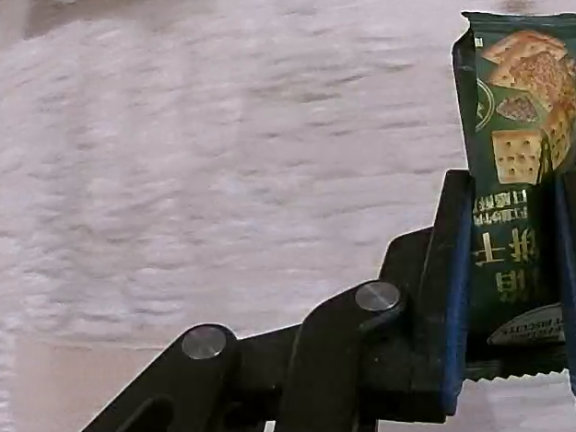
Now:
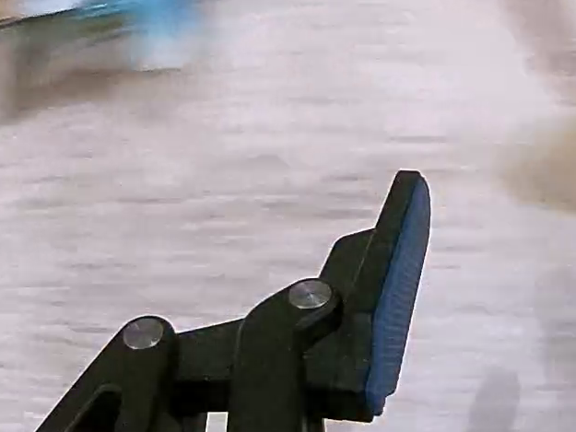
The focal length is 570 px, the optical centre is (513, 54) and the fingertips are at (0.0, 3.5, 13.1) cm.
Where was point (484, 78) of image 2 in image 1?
out of view
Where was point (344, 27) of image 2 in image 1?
out of view
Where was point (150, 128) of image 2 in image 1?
[158, 35]
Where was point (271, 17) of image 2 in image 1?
out of view
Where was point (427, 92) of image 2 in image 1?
[394, 7]
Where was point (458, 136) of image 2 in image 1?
[418, 41]
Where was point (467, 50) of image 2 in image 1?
out of view
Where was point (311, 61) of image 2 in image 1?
out of view
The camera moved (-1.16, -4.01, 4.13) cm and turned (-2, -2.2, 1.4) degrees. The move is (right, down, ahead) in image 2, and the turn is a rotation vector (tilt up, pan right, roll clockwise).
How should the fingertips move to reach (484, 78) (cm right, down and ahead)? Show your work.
In image 1: out of view, so can't triangulate
Estimated depth ≈ 20.1 cm
Right of the camera = (x - centre x) × depth / focal length = (484 - 513) × 20.1 / 570 = -1.0 cm
Down from the camera = (y - centre y) × depth / focal length = (78 - 54) × 20.1 / 570 = 0.8 cm
Offset = (right, down, depth) - fingertips = (-1.0, 0.8, 20.1) - (0.0, 3.5, 13.1) = (-1.0, -2.7, 7.0) cm
Between the fingers? no
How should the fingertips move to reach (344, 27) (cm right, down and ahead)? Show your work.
In image 1: out of view, so can't triangulate
Estimated depth ≈ 20.9 cm
Right of the camera ≈ -6.4 cm
Down from the camera ≈ -1.1 cm
Offset = (right, down, depth) - fingertips = (-6.4, -1.1, 20.9) - (0.0, 3.5, 13.1) = (-6.4, -4.6, 7.8) cm
Between the fingers? no
